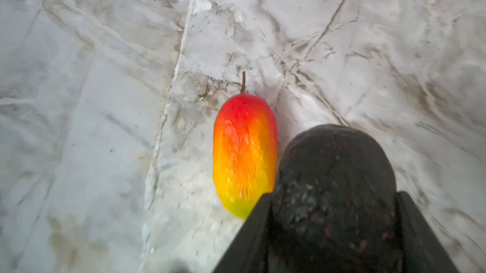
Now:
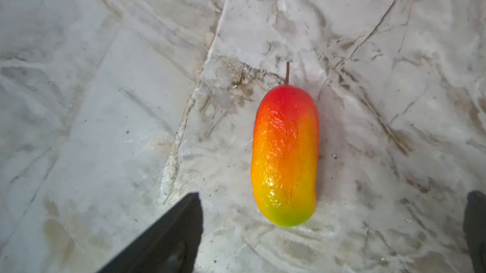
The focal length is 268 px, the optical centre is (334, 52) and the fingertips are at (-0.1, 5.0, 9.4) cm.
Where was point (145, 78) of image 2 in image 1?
[121, 101]
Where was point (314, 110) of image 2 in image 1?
[268, 114]
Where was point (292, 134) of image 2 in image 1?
[244, 139]
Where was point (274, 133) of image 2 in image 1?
[229, 140]
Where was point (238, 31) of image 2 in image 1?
[199, 47]
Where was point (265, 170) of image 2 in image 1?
[223, 173]
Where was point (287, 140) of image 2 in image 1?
[240, 145]
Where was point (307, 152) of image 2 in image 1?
[259, 153]
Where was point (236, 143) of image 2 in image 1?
[207, 150]
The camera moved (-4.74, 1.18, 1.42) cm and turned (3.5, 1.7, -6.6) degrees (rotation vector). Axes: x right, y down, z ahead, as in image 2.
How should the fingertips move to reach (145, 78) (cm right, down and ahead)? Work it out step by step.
Match in image 1: (121, 101)
Lens distortion: small
Without the rotation = (121, 101) rotated by (-3.5, -1.7, 6.6) degrees = (100, 93)
Parallax in x = 100 - 145 = -45 px
Pixels from centre = 100 - 334 = -234 px
Depth = (focal length * move right - pixels from centre * move ahead) / parallax = (268 * (-4.74) - (-234) * 1.42) / (-45) = (-1270.32 - (-332.28)) / (-45) = -938.04 / (-45) = 20.8 cm
Right of the camera = (x - centre x) * depth / focal length = (145 - 334) * 20.8 / 268 = -14.7 cm
Down from the camera = (y - centre y) * depth / focal length = (78 - 52) * 20.8 / 268 = 2.0 cm
From the fingertips = (right, down, depth) - fingertips = (-14.7, 2.0, 20.8) - (-0.1, 5.0, 9.4) = (-14.6, -3.0, 11.4) cm
Would the fingertips close on that exact spot? no
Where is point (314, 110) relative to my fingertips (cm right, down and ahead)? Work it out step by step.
Match in image 1: (268, 114)
Lens distortion: small
Without the rotation = (268, 114) rotated by (-3.5, -1.7, 6.6) degrees = (251, 123)
Parallax in x = 251 - 314 = -63 px
Pixels from centre = 251 - 334 = -83 px
Depth = (focal length * move right - pixels from centre * move ahead) / parallax = (268 * (-4.74) - (-83) * 1.42) / (-63) = (-1270.32 - (-117.86)) / (-63) = -1152.46 / (-63) = 18.3 cm
Right of the camera ≈ -1.4 cm
Down from the camera ≈ 3.7 cm
From the fingertips = (right, down, depth) - fingertips = (-1.4, 3.7, 18.3) - (-0.1, 5.0, 9.4) = (-1.3, -1.3, 8.9) cm
Would the fingertips close on that exact spot? no
